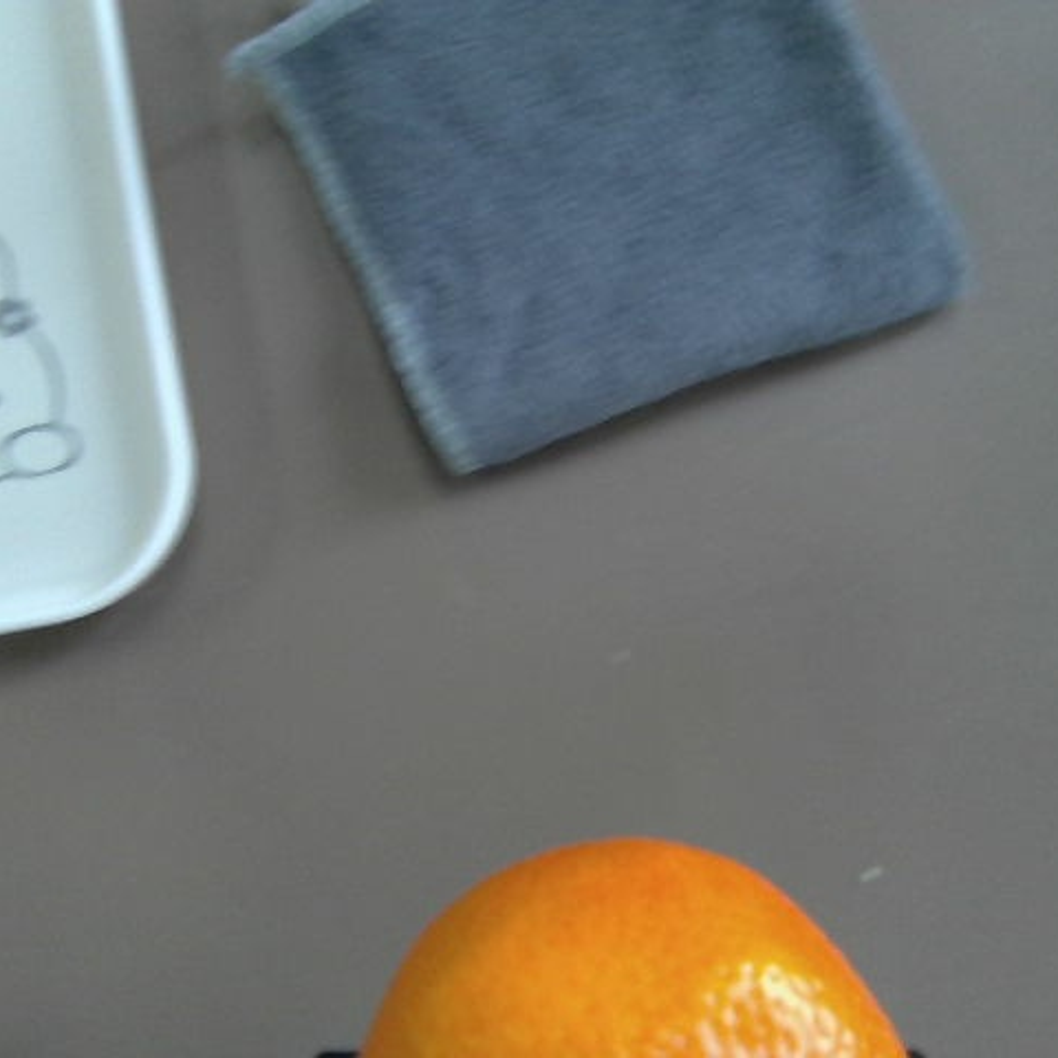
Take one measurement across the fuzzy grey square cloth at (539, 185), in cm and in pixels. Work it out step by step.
Physical size ~ 12.1 cm
Edge pixels: (349, 253), (870, 69)
Apparent size = sqrt((870 - 349)**2 + (253 - 69)**2) = 553 px
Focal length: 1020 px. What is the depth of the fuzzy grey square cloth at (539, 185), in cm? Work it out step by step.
Depth = focal length * physical size / apparent size = 1020 * 12.1 / 553 = 22.3 cm
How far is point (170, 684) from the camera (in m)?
0.225
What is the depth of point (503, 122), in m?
0.225
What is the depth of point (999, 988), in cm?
20.7
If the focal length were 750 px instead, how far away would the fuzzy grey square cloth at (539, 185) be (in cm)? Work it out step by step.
Depth = focal length * physical size / apparent size = 750 * 12.1 / 553 = 16.4 cm
